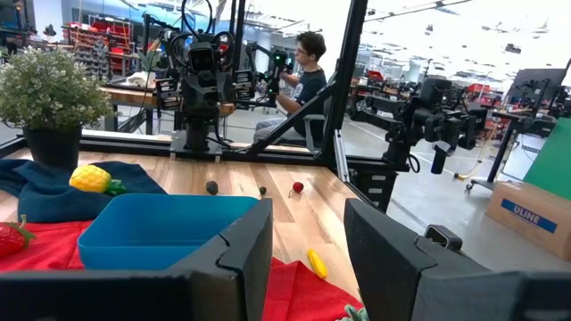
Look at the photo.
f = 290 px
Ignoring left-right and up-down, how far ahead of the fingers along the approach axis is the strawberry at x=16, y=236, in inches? 7in
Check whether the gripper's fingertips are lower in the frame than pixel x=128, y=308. Nope
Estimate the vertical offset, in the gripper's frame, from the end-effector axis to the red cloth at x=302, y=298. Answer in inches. Down: 8in
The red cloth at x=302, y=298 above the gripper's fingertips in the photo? Nope
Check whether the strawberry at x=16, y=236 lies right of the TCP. Nope
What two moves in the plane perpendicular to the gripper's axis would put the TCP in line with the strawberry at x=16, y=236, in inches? Left: 13in / down: 5in
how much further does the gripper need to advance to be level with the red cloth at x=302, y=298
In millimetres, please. 162mm
